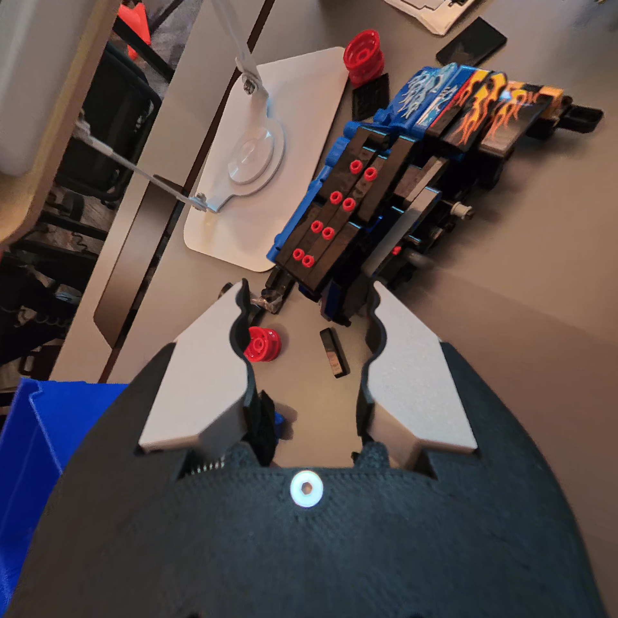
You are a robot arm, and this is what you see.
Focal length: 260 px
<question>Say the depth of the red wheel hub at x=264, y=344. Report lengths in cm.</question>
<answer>22.6</answer>
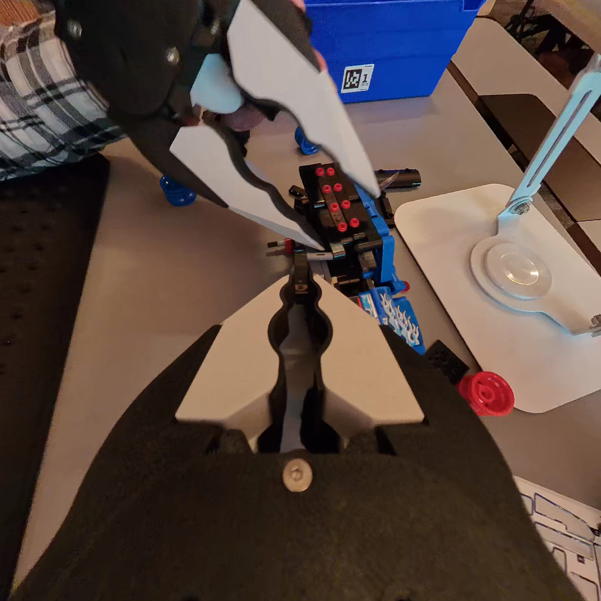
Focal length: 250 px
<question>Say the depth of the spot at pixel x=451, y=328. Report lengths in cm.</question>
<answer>22.8</answer>
